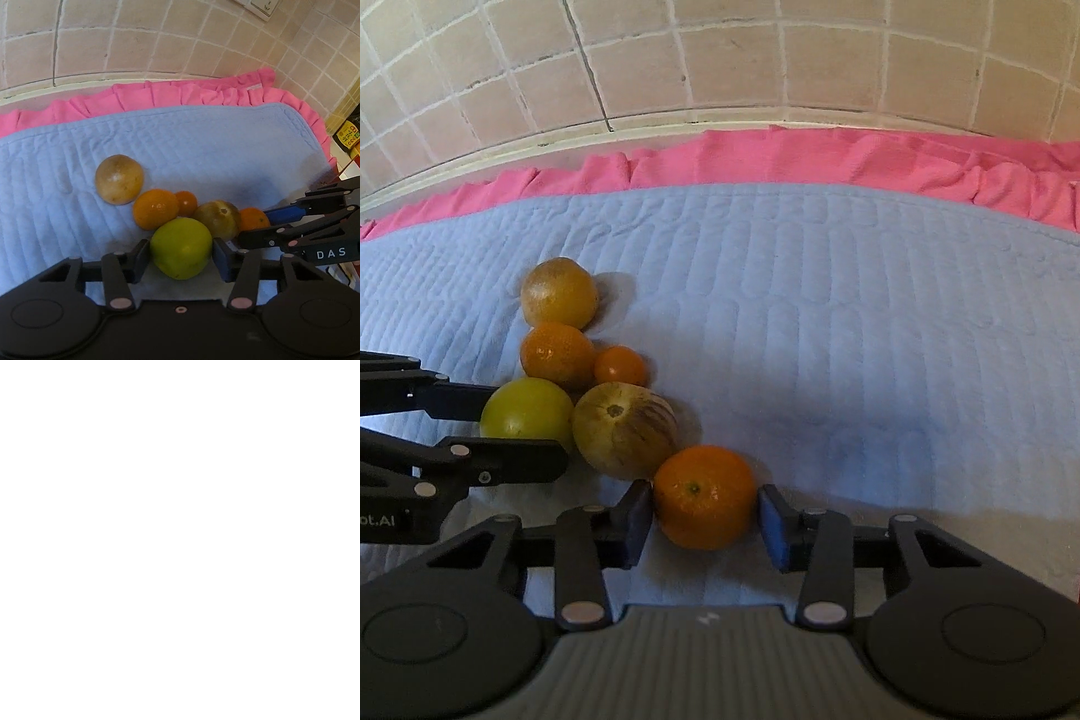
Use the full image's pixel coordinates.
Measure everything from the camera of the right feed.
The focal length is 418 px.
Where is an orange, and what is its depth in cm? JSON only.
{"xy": [704, 496], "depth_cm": 13.2}
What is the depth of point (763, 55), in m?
0.22
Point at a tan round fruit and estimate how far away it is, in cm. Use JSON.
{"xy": [559, 293], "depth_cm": 20.6}
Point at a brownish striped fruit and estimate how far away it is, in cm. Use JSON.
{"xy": [623, 430], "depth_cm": 16.1}
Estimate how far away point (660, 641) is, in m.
0.05
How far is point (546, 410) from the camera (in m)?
0.17
